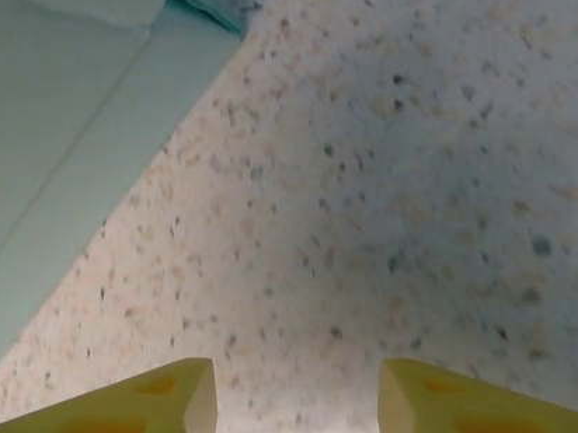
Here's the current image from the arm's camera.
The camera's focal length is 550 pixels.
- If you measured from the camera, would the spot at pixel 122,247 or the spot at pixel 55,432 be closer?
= spot at pixel 55,432
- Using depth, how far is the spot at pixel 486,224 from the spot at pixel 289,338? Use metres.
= 0.050
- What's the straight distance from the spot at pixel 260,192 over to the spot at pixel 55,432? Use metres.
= 0.070
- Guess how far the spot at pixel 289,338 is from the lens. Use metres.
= 0.127
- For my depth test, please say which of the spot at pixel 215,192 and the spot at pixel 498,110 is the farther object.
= spot at pixel 215,192
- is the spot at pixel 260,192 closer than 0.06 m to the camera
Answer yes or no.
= no
